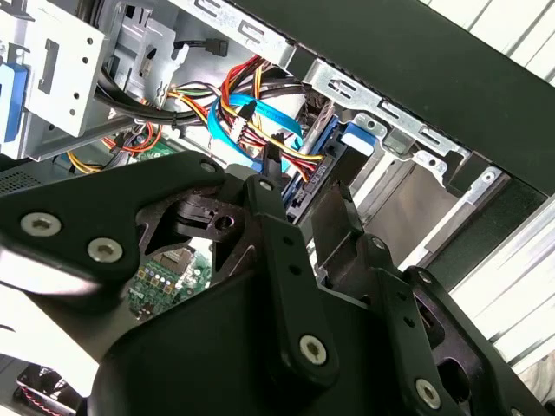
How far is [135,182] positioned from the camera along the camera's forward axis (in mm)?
88

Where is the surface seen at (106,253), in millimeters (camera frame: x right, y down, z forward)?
(-34, 9, 67)

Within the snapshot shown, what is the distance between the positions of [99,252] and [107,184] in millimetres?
23

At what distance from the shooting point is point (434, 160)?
16.8cm

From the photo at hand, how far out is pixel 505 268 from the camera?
35.4cm

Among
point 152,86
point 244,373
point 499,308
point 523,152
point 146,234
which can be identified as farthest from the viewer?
point 499,308

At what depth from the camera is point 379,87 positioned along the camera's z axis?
14.5cm

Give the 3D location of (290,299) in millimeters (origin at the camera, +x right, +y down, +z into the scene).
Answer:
(3, 20, 74)

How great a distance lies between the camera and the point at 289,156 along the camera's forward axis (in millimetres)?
180

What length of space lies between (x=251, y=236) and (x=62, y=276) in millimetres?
49

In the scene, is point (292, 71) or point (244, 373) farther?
point (292, 71)

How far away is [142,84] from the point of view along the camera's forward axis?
0.279 metres

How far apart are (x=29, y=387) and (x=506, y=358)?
507 mm

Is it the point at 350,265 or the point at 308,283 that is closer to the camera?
the point at 308,283

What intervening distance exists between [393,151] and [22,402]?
394mm

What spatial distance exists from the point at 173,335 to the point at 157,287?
0.386 meters

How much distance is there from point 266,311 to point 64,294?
0.040 meters

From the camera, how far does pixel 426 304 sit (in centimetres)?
11.2

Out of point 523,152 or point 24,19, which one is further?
point 24,19

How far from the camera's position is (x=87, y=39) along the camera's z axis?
169 millimetres

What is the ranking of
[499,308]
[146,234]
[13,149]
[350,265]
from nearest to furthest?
[146,234] → [350,265] → [13,149] → [499,308]

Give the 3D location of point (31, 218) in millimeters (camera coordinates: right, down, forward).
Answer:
(-47, 2, 66)

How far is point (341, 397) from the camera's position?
6.7 centimetres
